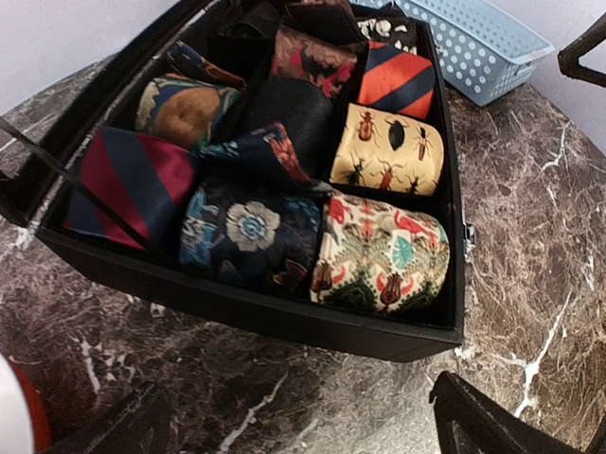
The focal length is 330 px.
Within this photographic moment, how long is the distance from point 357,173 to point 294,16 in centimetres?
16.3

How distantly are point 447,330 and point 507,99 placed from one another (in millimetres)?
402

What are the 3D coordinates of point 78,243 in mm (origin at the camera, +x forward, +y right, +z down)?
(147, -116, 8)

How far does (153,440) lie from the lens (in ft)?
0.258

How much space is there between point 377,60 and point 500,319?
234 mm

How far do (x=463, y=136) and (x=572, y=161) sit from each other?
194 mm

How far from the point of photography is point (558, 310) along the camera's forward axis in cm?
22.1

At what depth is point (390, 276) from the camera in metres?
0.162

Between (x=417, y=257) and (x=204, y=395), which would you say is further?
(x=204, y=395)

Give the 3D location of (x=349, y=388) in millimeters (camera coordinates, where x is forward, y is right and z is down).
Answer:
(191, 36, 104)

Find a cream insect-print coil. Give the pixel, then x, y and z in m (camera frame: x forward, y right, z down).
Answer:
(388, 152), at (0.196, 0.059, -0.048)

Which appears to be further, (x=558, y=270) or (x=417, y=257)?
(x=558, y=270)

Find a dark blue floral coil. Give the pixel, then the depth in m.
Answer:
[248, 232], 0.150 m

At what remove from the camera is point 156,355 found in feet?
0.632

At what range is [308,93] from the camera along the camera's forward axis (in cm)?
20.6

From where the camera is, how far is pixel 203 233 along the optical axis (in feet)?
0.485

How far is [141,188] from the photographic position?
15.4 centimetres

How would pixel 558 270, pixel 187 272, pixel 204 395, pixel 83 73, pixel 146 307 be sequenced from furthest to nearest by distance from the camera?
pixel 83 73 → pixel 558 270 → pixel 146 307 → pixel 204 395 → pixel 187 272

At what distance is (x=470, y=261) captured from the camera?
0.242 m
